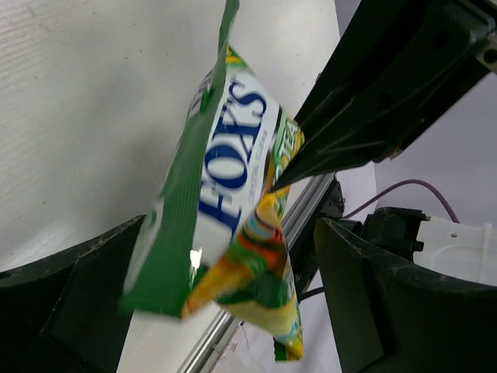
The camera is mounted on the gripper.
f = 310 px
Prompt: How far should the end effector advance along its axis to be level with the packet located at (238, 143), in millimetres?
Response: 16 millimetres

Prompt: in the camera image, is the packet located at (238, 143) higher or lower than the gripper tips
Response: higher

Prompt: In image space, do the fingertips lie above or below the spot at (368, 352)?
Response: above

